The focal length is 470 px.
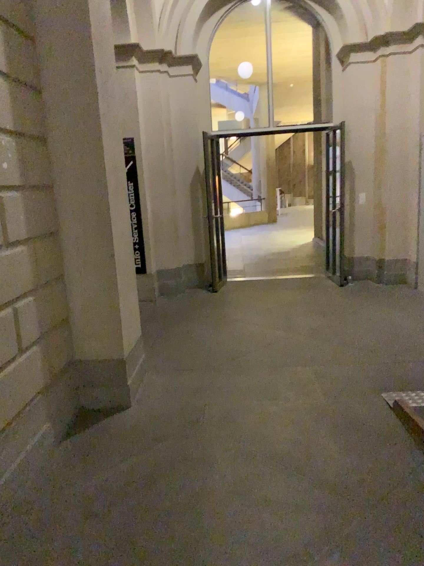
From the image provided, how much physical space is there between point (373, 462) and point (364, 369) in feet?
4.02

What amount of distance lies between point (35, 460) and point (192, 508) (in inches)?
38.2

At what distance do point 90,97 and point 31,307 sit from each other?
1.32 metres

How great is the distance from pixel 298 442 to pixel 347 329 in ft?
6.81

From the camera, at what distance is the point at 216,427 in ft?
9.35

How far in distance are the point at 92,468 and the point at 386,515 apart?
146cm

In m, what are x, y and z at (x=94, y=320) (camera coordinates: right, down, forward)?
(-0.78, 0.29, 3.14)

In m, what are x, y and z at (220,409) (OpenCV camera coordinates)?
(0.06, 0.87, 3.08)

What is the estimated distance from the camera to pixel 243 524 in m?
2.02

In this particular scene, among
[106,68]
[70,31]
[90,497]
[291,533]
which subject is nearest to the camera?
[291,533]

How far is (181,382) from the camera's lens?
11.7ft

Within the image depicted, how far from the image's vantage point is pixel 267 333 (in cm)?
455

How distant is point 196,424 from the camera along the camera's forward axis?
2.89 metres

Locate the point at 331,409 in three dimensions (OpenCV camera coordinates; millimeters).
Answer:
(762, 838, 2973)

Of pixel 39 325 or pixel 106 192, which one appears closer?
pixel 39 325

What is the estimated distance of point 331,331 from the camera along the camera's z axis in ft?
14.6

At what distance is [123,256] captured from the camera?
10.6 feet

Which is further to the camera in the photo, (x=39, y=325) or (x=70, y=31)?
(x=70, y=31)

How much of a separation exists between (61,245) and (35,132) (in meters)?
0.71

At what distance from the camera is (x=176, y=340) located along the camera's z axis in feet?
14.8

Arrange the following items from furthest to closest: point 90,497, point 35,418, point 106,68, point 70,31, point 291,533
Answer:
point 106,68
point 70,31
point 35,418
point 90,497
point 291,533

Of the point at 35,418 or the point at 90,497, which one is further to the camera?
the point at 35,418

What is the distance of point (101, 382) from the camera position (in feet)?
10.5
